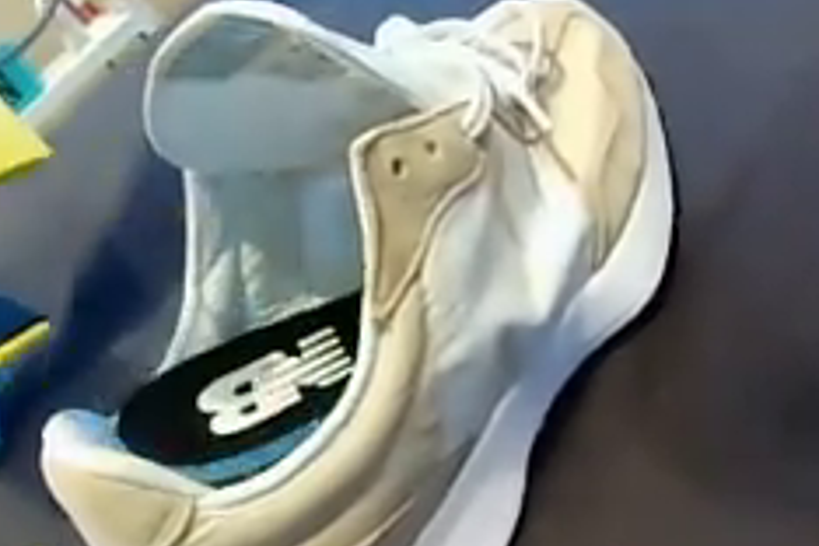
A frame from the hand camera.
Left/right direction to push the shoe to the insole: left.
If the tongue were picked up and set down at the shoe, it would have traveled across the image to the right.
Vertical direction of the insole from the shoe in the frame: down
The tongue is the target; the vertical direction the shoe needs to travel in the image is up.
